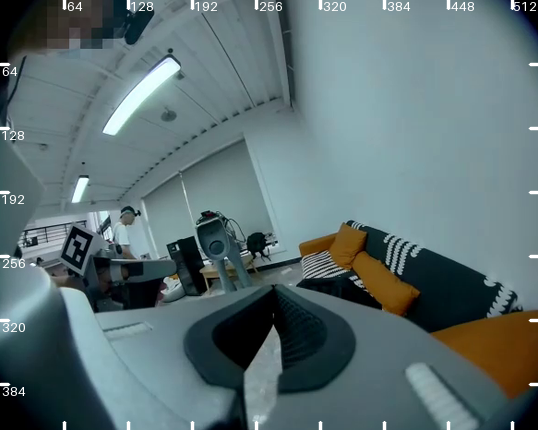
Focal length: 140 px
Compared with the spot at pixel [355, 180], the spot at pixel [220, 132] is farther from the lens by 4.1 ft.
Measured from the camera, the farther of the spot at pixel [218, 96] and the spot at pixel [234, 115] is the spot at pixel [234, 115].
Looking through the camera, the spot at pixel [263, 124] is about 7.1 ft away.
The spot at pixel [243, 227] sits 8.6 ft from the camera.
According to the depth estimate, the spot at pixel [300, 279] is 5.7 ft from the camera.
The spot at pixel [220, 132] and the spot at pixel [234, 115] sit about 1.3 ft from each other.
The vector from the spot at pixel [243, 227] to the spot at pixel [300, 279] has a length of 4.6 ft.
